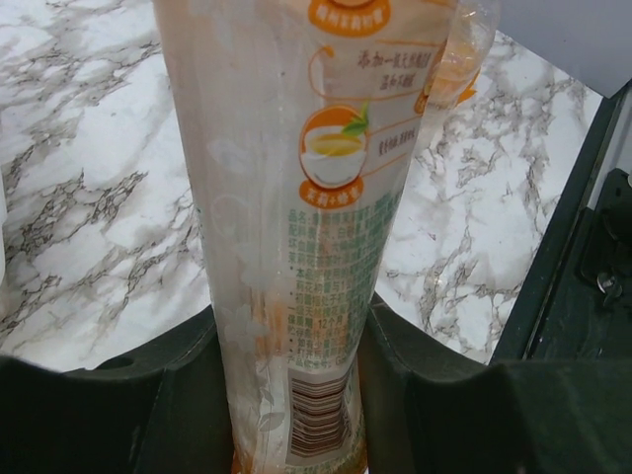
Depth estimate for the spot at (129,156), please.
0.383 meters

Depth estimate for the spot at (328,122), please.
0.062 meters

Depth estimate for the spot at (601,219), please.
0.473 meters

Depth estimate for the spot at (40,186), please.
0.351 meters

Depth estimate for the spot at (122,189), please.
0.367 meters

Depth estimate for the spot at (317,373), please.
0.093 meters

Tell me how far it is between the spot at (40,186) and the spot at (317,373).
0.371 meters

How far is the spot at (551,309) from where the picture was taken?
0.411 meters

